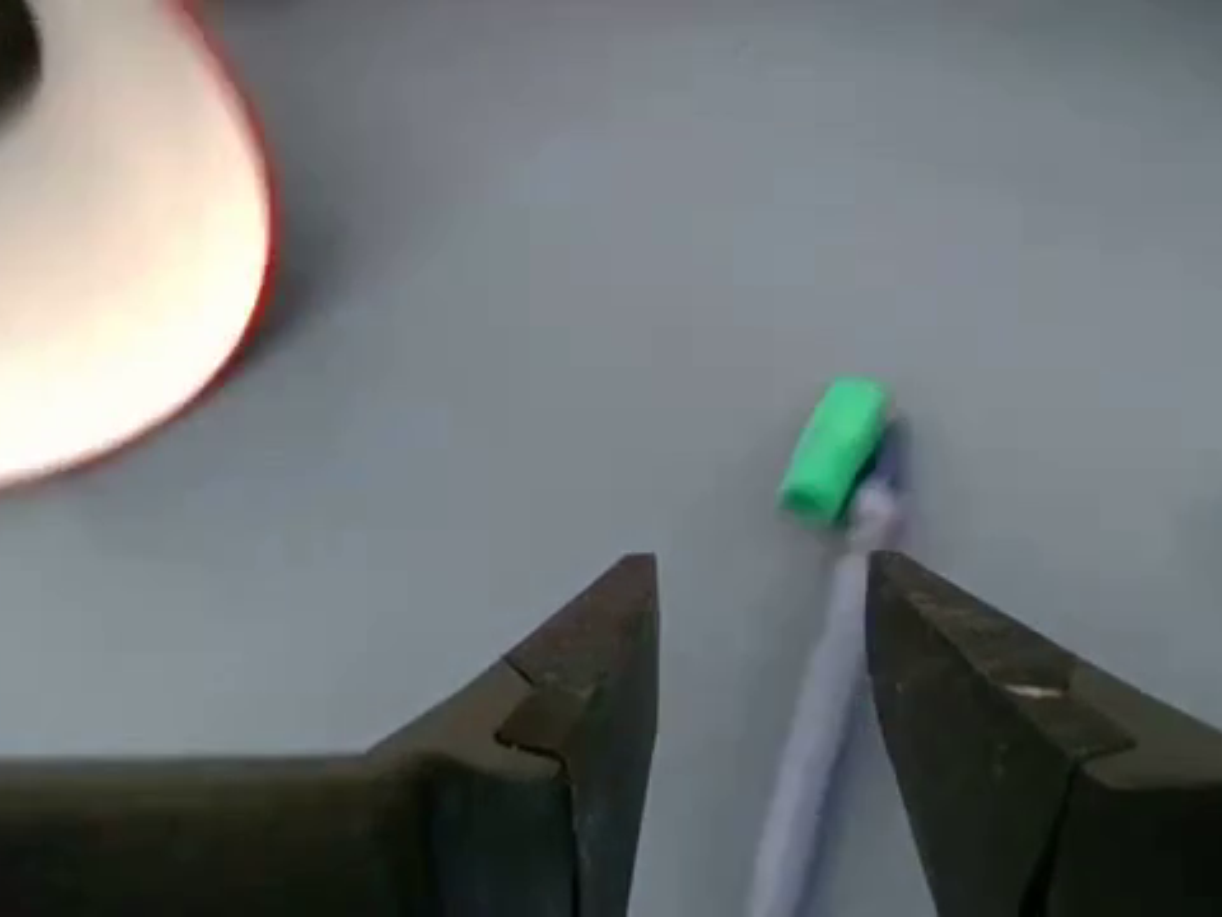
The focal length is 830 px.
The camera is separated from the blue crayon by 12.8 cm.
The width across the green stub works out to 1.1 cm.
The range from the camera to the counter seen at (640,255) is 15.2 cm.
Measured along its longest side, the green stub is about 2.4 cm.
Going straight from the blue crayon seen at (818,714) to the green stub seen at (838,452) covers 4.1 cm.
